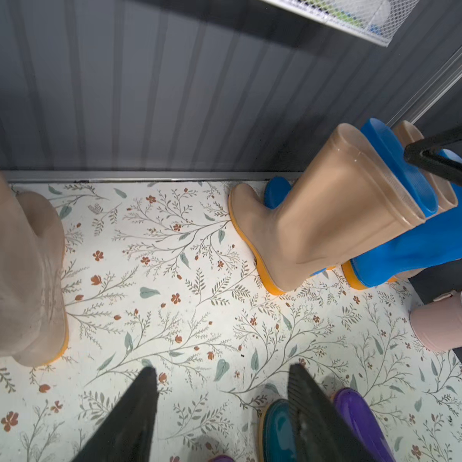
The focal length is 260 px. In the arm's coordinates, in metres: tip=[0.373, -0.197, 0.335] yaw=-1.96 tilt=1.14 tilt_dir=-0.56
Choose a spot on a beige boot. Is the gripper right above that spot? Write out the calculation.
Beige boot: at (348, 207)
Going straight down, the gripper lands at: (137, 418)
Gap right in the image ≈ 0.222 m
Gap up in the image ≈ 0.220 m
Image right, in the arm's axes = (cos(yaw), sin(yaw)) = (cos(-1.96), sin(-1.96)) = (-0.379, -0.925)
Image up, in the arm's axes = (-sin(yaw), cos(yaw)) = (0.925, -0.379)
Move = gap right × image right + gap up × image up = 0.222 × (-0.379, -0.925) + 0.220 × (0.925, -0.379) = (0.119, -0.289) m
Target = tip + move = (0.373, -0.197) + (0.119, -0.289) = (0.492, -0.486) m
Length of the move = √(0.119² + (-0.289)²) = 0.313 m
Lined up (within 0.02 m)? 0.313 ≥ 0.02, so no
